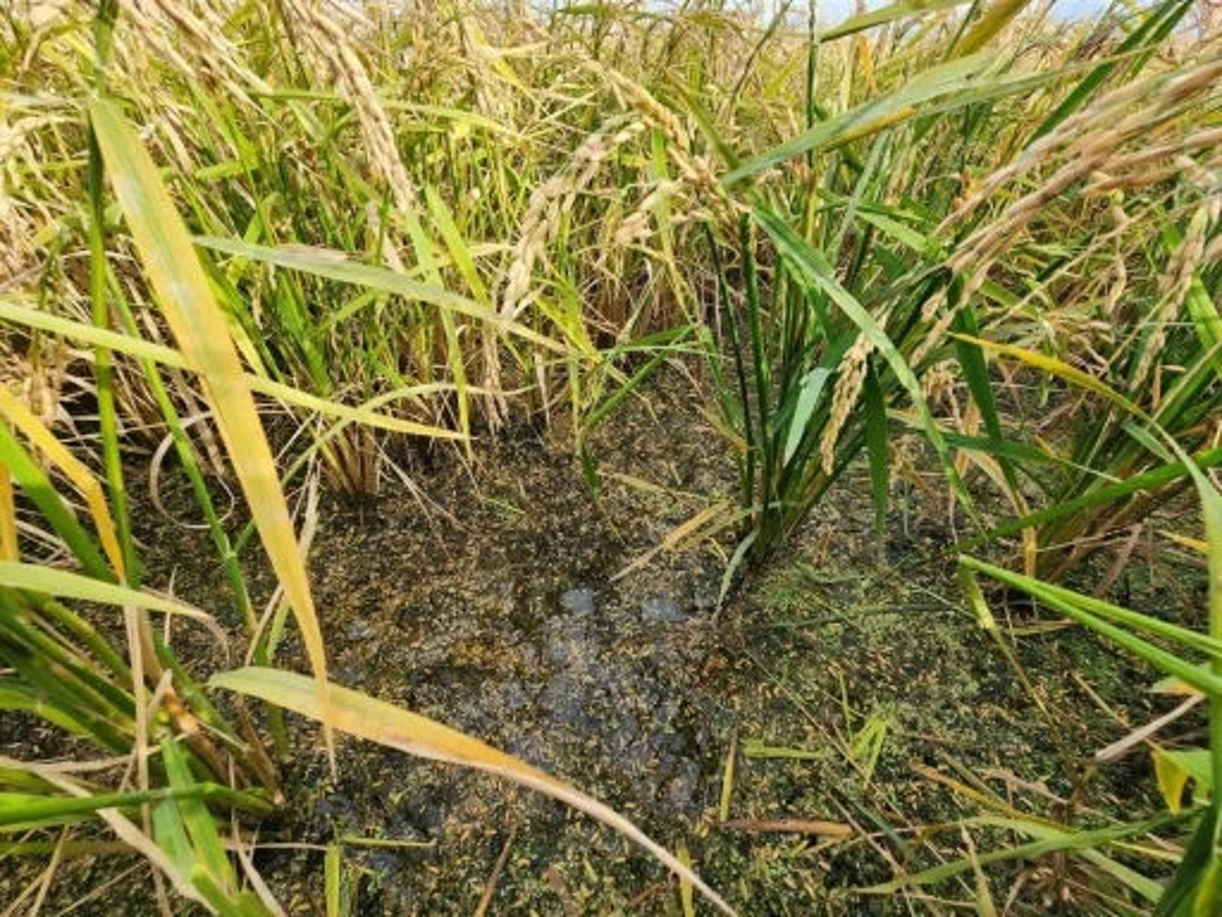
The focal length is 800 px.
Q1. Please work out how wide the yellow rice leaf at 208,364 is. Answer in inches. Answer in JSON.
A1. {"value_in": 0.7}

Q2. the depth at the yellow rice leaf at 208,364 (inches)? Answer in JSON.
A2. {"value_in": 11.6}

